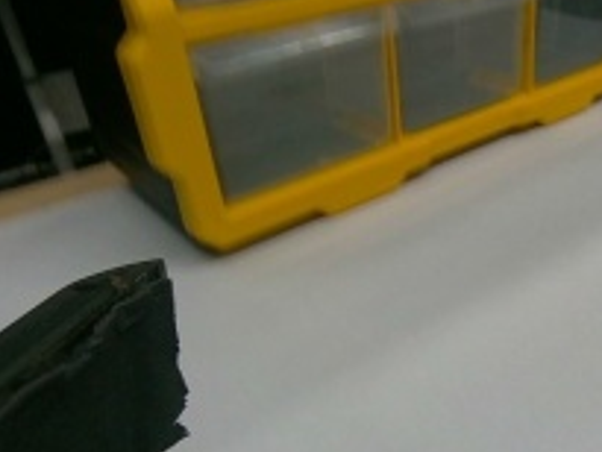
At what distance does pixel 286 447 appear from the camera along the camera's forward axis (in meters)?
0.229

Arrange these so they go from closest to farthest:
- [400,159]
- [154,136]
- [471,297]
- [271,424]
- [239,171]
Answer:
[271,424] → [471,297] → [154,136] → [239,171] → [400,159]

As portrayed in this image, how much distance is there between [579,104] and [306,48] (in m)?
0.242

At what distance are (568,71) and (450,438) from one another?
13.61 inches

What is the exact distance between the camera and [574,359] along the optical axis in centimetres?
24.0

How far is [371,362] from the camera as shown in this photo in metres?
0.260

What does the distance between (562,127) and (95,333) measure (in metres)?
0.430

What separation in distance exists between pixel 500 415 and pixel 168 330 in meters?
0.167

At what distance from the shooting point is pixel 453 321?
0.898ft

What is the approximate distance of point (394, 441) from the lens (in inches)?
8.72

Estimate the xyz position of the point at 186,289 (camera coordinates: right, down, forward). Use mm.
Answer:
(-54, 32, 331)

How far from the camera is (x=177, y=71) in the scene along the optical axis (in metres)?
0.301

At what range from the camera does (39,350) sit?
0.075 meters

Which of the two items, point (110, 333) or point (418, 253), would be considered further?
point (418, 253)

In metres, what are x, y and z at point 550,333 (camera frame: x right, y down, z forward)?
(0.106, 0.046, 0.256)

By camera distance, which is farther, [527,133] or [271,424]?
[527,133]

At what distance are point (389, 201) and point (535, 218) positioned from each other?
0.290ft

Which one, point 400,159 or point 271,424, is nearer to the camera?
point 271,424

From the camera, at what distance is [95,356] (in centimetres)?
7.8

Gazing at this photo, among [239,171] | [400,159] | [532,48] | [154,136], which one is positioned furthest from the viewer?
[532,48]

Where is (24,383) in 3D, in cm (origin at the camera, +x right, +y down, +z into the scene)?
(-2.7, 1.6, 7.0)

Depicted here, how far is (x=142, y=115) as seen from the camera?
30.7 centimetres

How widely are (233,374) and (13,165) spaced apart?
1.586 metres
